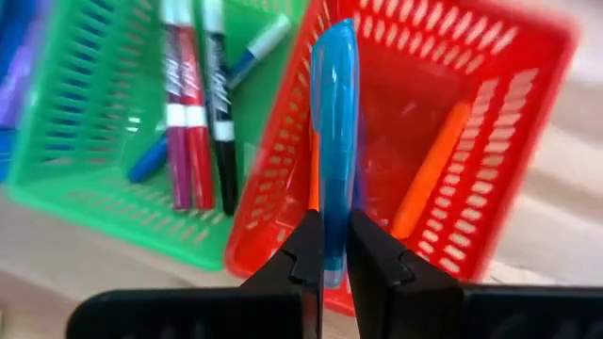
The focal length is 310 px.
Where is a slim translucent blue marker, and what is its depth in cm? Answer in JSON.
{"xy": [335, 83], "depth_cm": 7.9}
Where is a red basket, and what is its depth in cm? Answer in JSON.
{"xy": [453, 51], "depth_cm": 17.0}
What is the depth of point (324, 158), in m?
0.09
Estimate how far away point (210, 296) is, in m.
0.04
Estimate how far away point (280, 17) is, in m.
0.18
